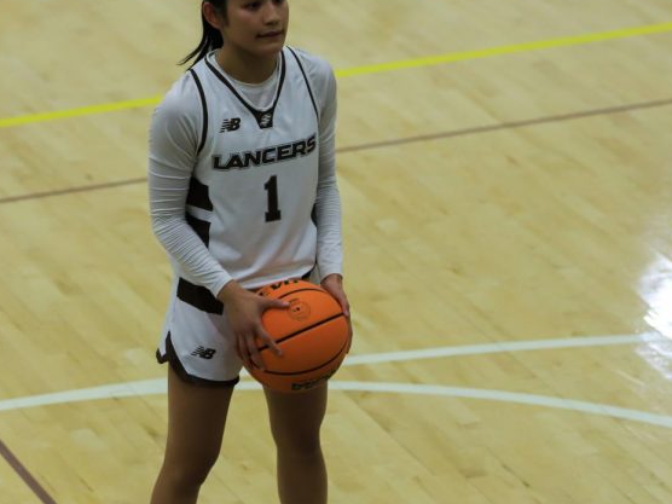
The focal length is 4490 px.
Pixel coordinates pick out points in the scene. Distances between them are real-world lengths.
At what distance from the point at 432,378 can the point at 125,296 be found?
1.55 metres

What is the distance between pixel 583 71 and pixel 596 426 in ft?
17.6

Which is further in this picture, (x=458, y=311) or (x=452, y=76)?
(x=452, y=76)

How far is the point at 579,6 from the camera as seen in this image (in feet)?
67.5

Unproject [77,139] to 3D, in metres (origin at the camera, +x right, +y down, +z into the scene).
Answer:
(-1.03, -0.45, 18.01)

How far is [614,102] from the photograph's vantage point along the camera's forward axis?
18.5m

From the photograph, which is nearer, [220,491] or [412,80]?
[220,491]

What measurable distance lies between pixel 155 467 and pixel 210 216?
3.01 metres

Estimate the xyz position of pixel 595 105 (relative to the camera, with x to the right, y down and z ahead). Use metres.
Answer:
(1.07, -0.60, 18.46)

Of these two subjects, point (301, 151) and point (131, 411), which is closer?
point (301, 151)

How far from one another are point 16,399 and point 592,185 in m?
3.50

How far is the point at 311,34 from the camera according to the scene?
19.9m

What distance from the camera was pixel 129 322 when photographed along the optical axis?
1530cm

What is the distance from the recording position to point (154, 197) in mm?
10608

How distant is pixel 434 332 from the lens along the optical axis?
15068 mm

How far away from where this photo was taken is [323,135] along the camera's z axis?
10.9 metres

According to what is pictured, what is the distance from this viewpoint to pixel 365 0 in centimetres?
2071

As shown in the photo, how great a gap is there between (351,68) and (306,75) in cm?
848

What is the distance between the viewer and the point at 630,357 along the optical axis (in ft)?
48.2

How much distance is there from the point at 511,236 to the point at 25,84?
3.38 metres

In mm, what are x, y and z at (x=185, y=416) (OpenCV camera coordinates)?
(-365, 399, 10919)

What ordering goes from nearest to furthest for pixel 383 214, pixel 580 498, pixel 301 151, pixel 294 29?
pixel 301 151 → pixel 580 498 → pixel 383 214 → pixel 294 29

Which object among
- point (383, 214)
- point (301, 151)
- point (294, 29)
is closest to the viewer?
point (301, 151)
